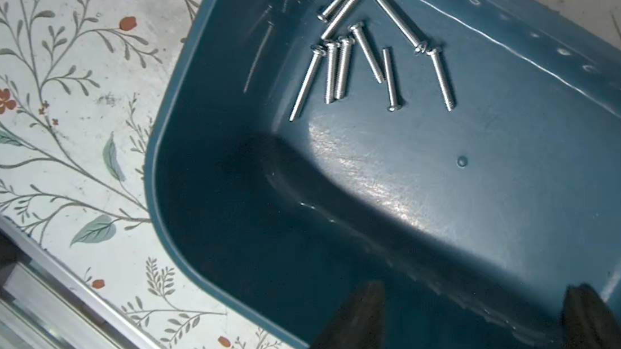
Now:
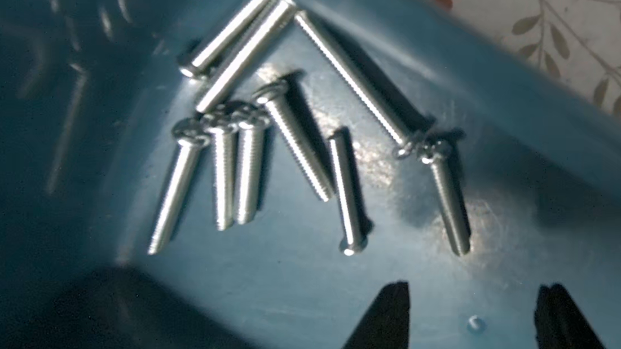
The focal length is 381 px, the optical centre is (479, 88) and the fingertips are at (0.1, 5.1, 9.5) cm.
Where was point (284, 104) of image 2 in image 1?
[361, 32]
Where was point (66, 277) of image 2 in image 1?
[248, 134]
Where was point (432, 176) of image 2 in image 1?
[432, 62]
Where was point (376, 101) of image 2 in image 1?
[405, 27]
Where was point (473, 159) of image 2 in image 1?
[452, 56]
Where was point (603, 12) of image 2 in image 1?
out of view
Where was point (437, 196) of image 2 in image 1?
[435, 74]
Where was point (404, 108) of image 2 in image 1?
[417, 31]
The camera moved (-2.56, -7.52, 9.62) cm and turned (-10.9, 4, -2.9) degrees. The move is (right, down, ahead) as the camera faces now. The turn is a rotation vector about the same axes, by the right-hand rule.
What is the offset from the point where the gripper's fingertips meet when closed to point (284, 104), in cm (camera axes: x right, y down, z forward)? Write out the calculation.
Same point in image 1: (361, 32)
Lens distortion: small
With the camera's turn undone = (361, 32) rotated by (10.9, -4, 2.9) degrees = (329, -55)
Shift in y = -55 − 104 = -159 px
Pixels from centre = -55 − 88 = -143 px
Depth = (focal length × move down − pixels from centre × move ahead) / shift = (381 × (-7.52) − (-143) × 9.62) / (-159) = (-2865.12 − (-1375.66)) / (-159) = -1489.46 / (-159) = 9.4 cm
Right of the camera = (x − centre x) × depth / focal length = (284 − 479) × 9.4 / 381 = -4.8 cm
Down from the camera = (y − centre y) × depth / focal length = (104 − 88) × 9.4 / 381 = 0.4 cm
Offset = (right, down, depth) − fingertips = (-4.8, 0.4, 9.4) − (0.1, 5.1, 9.5) = (-4.9, -4.7, -0.1) cm
Would the fingertips close on that exact spot? no
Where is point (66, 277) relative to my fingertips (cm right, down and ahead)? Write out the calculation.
Same point in image 1: (248, 134)
Lens distortion: small
With the camera's turn undone = (248, 134) rotated by (10.9, -4, 2.9) degrees = (210, 49)
Shift in y = 49 − 277 = -228 px
Pixels from centre = 49 − 88 = -39 px
Depth = (focal length × move down − pixels from centre × move ahead) / shift = (381 × (-7.52) − (-39) × 9.62) / (-228) = (-2865.12 − (-375.18)) / (-228) = -2489.94 / (-228) = 10.9 cm
Right of the camera ≈ -11.9 cm
Down from the camera ≈ 5.1 cm
Offset = (right, down, depth) − fingertips = (-11.9, 5.1, 10.9) − (0.1, 5.1, 9.5) = (-12.0, 0.0, 1.4) cm
Would the fingertips close on that exact spot? no
